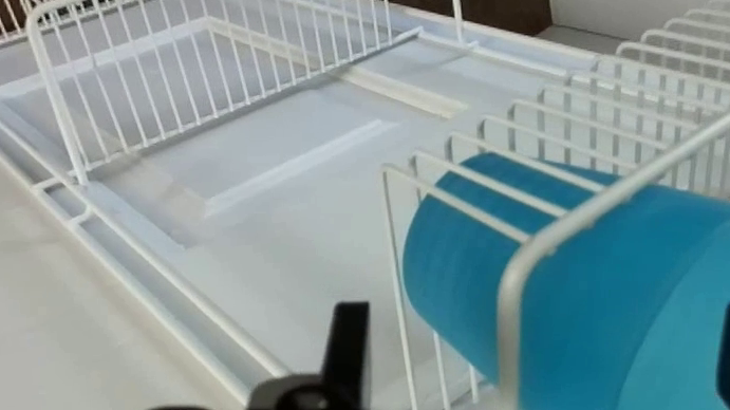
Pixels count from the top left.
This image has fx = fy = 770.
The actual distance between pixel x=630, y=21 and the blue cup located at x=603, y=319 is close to 111.3 centimetres.
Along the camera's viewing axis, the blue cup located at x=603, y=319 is 16.4 centimetres out.
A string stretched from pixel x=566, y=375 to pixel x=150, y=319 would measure 23.7 centimetres.
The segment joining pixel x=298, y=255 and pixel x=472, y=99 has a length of 18.4 centimetres.
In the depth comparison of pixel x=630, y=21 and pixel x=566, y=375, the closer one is pixel x=566, y=375.
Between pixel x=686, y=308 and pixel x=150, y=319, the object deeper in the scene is pixel x=150, y=319.
